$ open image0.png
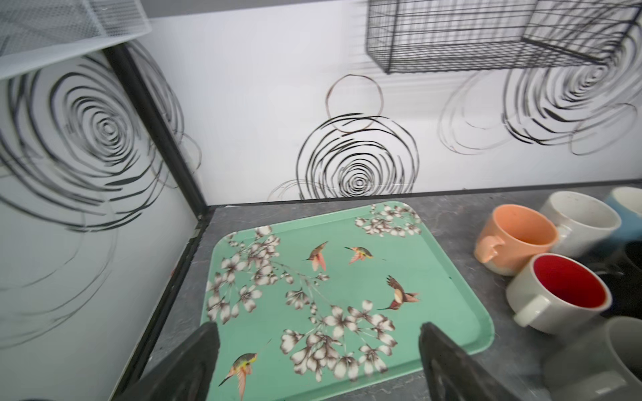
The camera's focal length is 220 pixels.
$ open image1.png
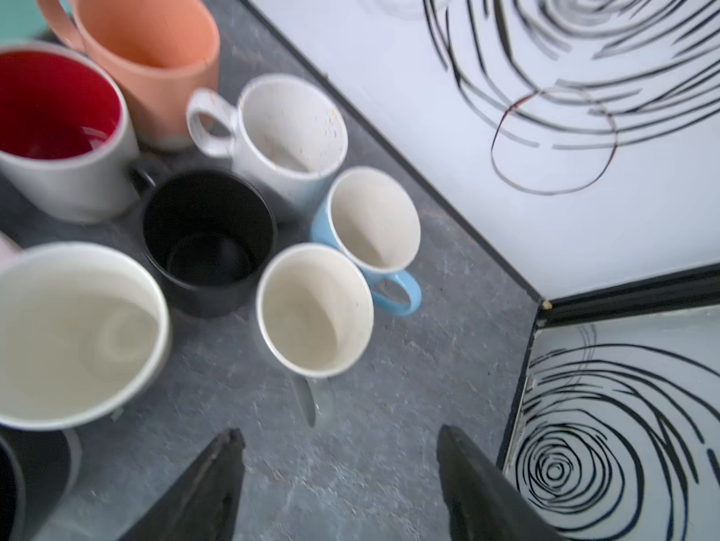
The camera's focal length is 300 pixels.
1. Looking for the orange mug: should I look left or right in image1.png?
Left
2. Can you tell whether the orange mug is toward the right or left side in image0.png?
Right
